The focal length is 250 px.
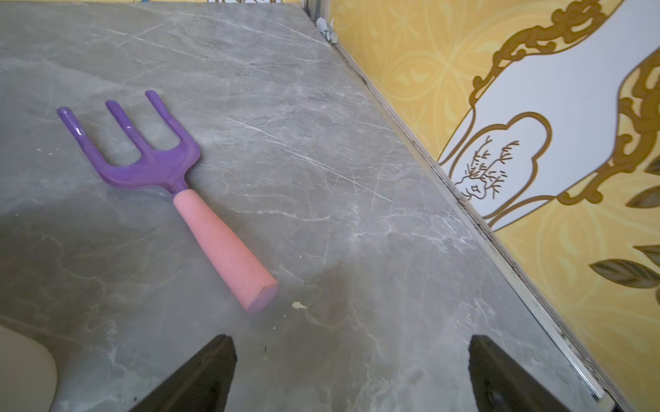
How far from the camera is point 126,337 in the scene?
0.16 meters

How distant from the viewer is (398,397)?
167mm

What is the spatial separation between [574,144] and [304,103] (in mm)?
280

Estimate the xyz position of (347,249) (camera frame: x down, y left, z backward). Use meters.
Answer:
(0.035, -0.016, -0.218)

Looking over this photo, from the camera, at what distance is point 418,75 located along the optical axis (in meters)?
0.34

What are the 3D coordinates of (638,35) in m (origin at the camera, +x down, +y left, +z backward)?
(-0.115, -0.222, -0.163)

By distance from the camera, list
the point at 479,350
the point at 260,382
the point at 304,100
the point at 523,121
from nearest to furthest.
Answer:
the point at 479,350 → the point at 260,382 → the point at 523,121 → the point at 304,100

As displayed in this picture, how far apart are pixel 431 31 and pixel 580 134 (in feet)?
0.65

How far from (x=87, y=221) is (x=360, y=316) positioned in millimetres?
211

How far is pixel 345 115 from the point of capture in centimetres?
31.7

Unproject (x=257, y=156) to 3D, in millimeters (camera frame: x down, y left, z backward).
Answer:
(-47, 71, -255)

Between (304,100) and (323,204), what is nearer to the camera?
(323,204)

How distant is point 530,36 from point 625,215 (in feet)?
0.56

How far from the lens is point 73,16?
32.4cm

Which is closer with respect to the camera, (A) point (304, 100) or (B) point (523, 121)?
(B) point (523, 121)

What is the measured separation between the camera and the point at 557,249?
0.25m

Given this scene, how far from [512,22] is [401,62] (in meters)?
0.15

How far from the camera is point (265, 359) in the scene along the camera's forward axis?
16.6 centimetres

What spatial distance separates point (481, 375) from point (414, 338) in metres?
0.11

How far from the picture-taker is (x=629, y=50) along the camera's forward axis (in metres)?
0.17

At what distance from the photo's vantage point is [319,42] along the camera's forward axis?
15.81 inches

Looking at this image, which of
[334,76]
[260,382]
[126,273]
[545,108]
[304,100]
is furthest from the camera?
[334,76]

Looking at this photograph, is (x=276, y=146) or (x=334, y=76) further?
(x=334, y=76)
